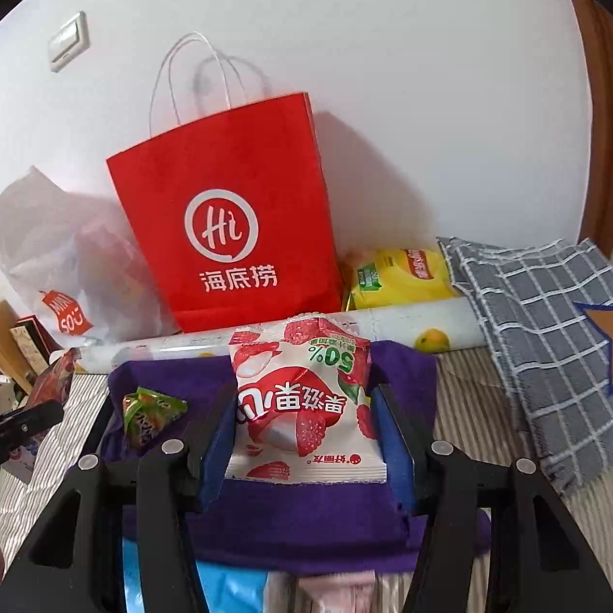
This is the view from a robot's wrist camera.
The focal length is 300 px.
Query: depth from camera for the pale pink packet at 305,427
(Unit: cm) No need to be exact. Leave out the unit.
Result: 9
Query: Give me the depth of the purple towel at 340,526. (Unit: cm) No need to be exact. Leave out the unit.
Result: 18
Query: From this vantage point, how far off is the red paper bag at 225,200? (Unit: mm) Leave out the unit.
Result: 271
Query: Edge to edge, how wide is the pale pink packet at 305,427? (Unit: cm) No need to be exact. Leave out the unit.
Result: 5
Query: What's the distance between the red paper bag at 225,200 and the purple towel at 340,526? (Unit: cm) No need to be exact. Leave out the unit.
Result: 31
